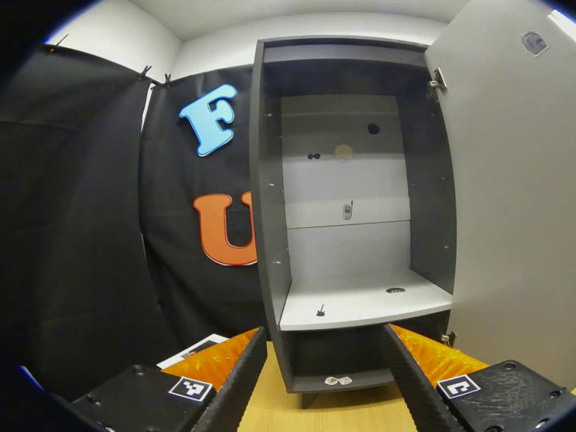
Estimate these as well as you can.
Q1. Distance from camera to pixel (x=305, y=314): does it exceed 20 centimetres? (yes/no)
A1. yes

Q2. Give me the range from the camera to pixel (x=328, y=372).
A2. 40.5 centimetres

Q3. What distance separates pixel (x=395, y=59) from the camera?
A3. 33.6 centimetres

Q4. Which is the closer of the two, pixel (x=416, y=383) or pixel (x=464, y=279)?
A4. pixel (x=416, y=383)

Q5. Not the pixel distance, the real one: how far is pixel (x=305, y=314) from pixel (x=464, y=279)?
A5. 29.0 centimetres

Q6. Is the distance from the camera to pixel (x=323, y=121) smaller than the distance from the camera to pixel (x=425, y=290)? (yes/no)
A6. no

